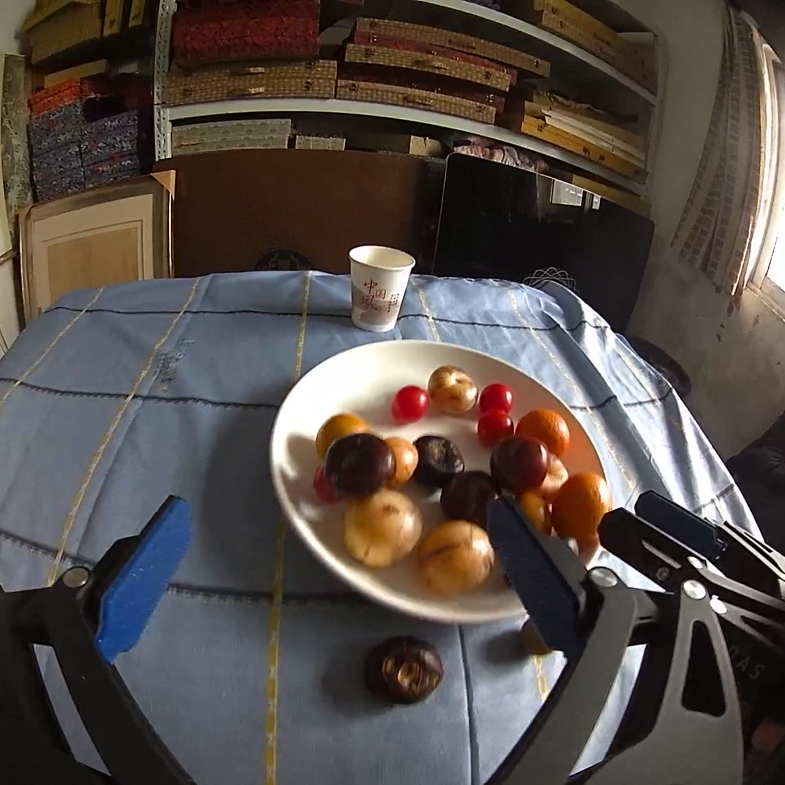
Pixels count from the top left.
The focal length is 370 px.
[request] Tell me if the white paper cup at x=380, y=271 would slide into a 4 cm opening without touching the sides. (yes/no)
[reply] No
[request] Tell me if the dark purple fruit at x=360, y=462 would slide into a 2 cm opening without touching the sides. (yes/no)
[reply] No
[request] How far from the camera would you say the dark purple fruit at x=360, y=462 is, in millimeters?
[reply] 202 mm
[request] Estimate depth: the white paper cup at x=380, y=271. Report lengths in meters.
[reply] 0.366 m
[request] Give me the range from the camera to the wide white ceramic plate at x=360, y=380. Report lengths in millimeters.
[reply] 319 mm
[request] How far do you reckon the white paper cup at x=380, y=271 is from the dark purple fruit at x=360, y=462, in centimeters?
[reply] 23.5 cm
